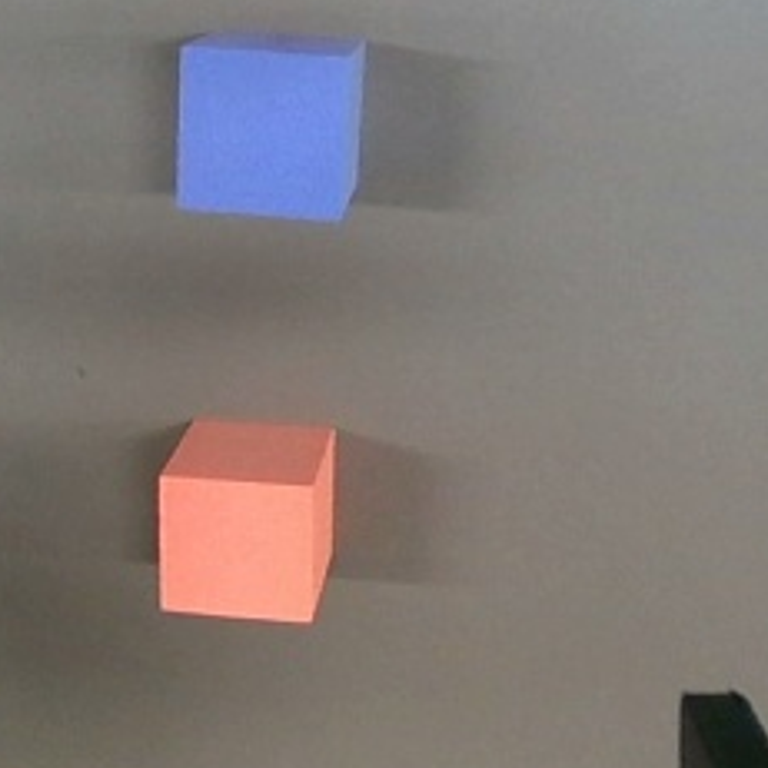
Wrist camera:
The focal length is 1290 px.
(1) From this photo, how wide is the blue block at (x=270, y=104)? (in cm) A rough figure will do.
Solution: ~6 cm
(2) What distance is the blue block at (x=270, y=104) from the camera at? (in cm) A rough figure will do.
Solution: ~45 cm
